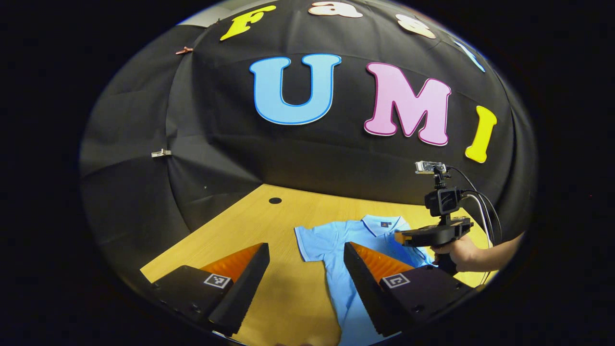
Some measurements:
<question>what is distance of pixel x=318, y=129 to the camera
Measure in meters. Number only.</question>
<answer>0.50</answer>
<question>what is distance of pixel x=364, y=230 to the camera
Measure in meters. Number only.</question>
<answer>0.45</answer>
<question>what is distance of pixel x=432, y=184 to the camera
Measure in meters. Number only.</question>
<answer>0.48</answer>
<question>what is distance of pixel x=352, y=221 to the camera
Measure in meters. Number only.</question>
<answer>0.50</answer>
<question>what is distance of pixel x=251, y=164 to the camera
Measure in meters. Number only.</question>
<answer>0.65</answer>
